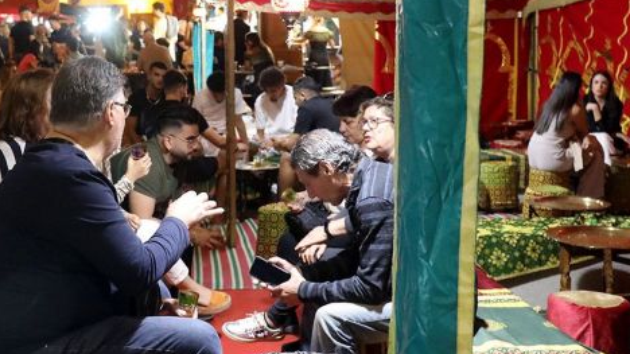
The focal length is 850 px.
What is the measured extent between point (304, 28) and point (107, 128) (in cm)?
1721

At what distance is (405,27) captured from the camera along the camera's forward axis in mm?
2666

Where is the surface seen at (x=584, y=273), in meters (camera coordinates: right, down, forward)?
(1.95, 0.70, 6.61)

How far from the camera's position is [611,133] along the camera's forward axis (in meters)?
8.93

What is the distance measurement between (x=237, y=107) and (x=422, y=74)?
6.91 metres

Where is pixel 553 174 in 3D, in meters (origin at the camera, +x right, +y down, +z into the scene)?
(2.05, -0.03, 7.77)

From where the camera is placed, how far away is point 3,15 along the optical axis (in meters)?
22.2

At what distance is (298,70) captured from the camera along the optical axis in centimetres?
1512

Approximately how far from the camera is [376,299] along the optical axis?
12.7 feet

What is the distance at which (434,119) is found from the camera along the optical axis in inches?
104

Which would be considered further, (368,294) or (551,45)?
(551,45)

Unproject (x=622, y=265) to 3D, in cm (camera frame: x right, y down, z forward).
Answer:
(229, 66, 685)

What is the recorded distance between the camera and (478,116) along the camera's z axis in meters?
2.66

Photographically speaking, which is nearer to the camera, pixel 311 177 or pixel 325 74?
pixel 311 177

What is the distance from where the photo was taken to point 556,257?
257 inches

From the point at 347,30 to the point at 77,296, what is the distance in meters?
12.2

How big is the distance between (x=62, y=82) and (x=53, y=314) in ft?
2.79

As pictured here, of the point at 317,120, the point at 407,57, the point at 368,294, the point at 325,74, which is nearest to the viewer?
the point at 407,57

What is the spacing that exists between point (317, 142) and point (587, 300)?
1.69m

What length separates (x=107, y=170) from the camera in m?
4.31

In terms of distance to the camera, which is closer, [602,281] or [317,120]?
[602,281]

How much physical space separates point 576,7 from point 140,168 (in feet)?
26.2

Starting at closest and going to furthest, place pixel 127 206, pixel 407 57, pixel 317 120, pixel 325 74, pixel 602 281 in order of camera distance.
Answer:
pixel 407 57 → pixel 127 206 → pixel 602 281 → pixel 317 120 → pixel 325 74
